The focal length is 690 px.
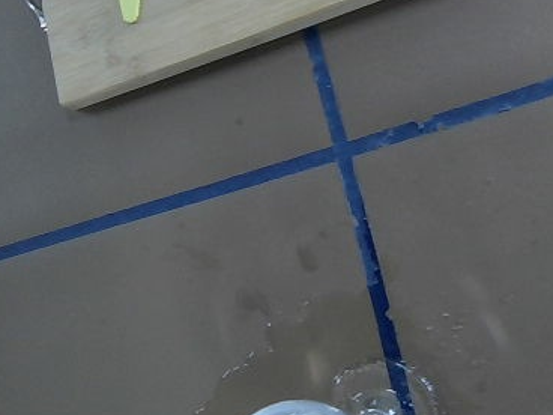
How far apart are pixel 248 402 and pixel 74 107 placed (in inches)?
9.48

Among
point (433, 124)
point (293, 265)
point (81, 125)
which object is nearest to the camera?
point (433, 124)

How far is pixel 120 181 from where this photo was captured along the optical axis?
1.618 ft

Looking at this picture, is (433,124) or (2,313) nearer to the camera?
(433,124)

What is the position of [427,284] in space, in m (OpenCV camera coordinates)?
(0.089, 0.046, 0.411)

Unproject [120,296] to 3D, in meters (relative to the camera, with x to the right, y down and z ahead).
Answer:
(-0.110, 0.063, 0.489)

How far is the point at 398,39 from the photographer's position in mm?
424

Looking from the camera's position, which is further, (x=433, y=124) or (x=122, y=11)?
(x=122, y=11)

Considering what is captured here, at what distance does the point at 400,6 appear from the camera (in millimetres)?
424

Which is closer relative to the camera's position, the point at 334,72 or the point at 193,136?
the point at 334,72

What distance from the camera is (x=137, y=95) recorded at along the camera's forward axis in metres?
0.492

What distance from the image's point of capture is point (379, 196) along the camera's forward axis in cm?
42.4

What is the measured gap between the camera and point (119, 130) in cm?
49.6

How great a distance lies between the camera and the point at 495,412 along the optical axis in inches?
15.49

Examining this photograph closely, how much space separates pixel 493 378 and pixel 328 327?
0.330ft

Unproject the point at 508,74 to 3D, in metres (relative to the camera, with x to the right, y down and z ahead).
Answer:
(0.133, -0.076, 0.399)

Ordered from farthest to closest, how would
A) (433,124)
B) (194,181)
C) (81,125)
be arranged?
1. (81,125)
2. (194,181)
3. (433,124)

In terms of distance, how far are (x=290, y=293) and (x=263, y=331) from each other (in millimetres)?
31

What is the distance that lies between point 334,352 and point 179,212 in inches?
5.54

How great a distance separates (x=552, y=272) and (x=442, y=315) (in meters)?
0.065

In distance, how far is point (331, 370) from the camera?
1.410ft

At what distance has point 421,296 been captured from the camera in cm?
41.2

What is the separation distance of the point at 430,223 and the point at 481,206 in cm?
3.1
